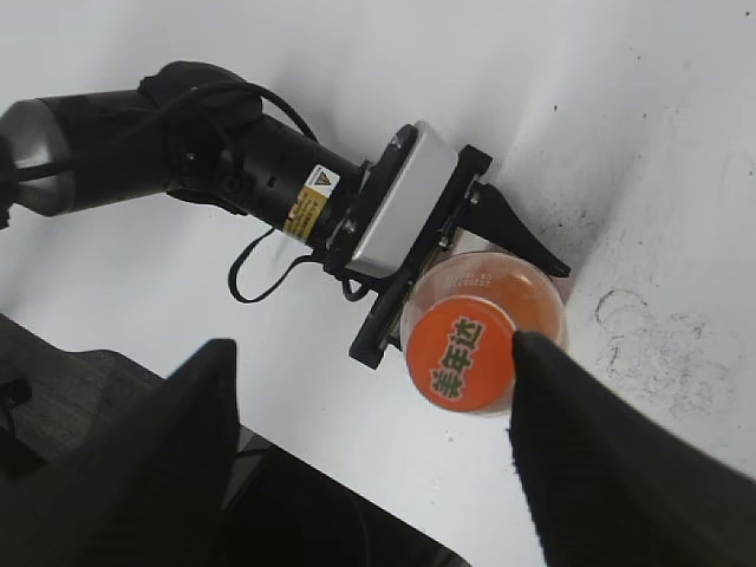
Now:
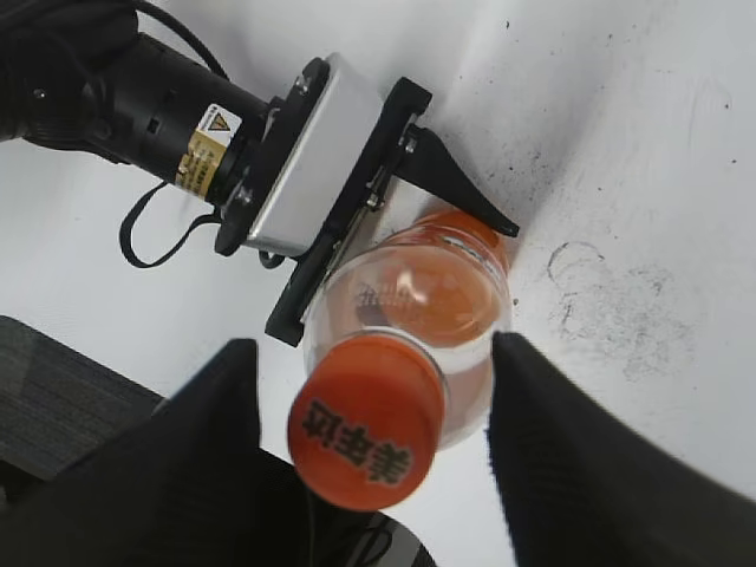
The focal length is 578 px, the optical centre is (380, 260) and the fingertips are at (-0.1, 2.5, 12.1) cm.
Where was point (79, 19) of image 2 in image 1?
[222, 100]
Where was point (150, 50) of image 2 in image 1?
[271, 126]
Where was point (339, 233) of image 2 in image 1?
[415, 268]
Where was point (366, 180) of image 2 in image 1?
[438, 227]
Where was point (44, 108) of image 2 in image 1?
[189, 167]
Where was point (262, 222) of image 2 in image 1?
[364, 246]
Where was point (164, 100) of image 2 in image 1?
[281, 162]
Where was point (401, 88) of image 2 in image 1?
[466, 153]
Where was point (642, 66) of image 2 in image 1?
[674, 140]
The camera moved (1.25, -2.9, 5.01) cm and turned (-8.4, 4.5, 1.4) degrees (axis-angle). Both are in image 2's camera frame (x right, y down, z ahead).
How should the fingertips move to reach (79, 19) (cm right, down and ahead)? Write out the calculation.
Same point in image 1: (222, 100)
Lens distortion: small
Without the rotation = (222, 100) rotated by (8.4, -4.5, -1.4) degrees = (157, 3)
Disparity in x = 157 - 79 = 78 px
Pixels from centre = 157 - 380 = -223 px
Depth = (focal length * move right - pixels from centre * move ahead) / disparity = (578 * 1.25 - (-223) * 5.01) / 78 = (722.5 - (-1117.23)) / 78 = 1839.73 / 78 = 23.6 cm
Right of the camera = (x - centre x) * depth / focal length = (79 - 380) * 23.6 / 578 = -12.3 cm
Down from the camera = (y - centre y) * depth / focal length = (19 - 260) * 23.6 / 578 = -9.8 cm
From the fingertips = (right, down, depth) - fingertips = (-12.3, -9.8, 23.6) - (-0.1, 2.5, 12.1) = (-12.2, -12.3, 11.5) cm
Between the fingers? no
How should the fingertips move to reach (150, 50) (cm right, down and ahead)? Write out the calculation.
Same point in image 1: (271, 126)
Lens distortion: small
Without the rotation = (271, 126) rotated by (8.4, -4.5, -1.4) degrees = (212, 33)
Disparity in x = 212 - 150 = 62 px
Pixels from centre = 212 - 380 = -168 px
Depth = (focal length * move right - pixels from centre * move ahead) / disparity = (578 * 1.25 - (-168) * 5.01) / 62 = (722.5 - (-841.68)) / 62 = 1564.18 / 62 = 25.2 cm
Right of the camera = (x - centre x) * depth / focal length = (150 - 380) * 25.2 / 578 = -10.0 cm
Down from the camera = (y - centre y) * depth / focal length = (50 - 260) * 25.2 / 578 = -9.2 cm
From the fingertips = (right, down, depth) - fingertips = (-10.0, -9.2, 25.2) - (-0.1, 2.5, 12.1) = (-9.9, -11.7, 13.1) cm
Between the fingers? no
